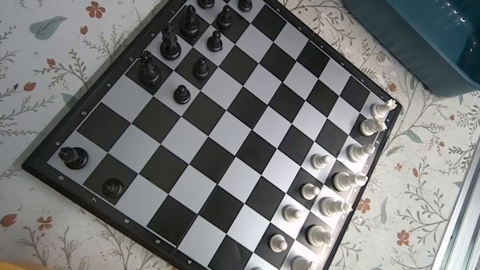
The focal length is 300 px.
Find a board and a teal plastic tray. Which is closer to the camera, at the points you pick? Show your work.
Board: at (208, 160), depth ≈ 29.5 cm
Teal plastic tray: at (448, 25), depth ≈ 45.0 cm
Compare the depths: 29.5 < 45.0
Closer: board
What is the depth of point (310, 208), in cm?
31.7
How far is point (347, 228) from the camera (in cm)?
33.1
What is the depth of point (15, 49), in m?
0.276
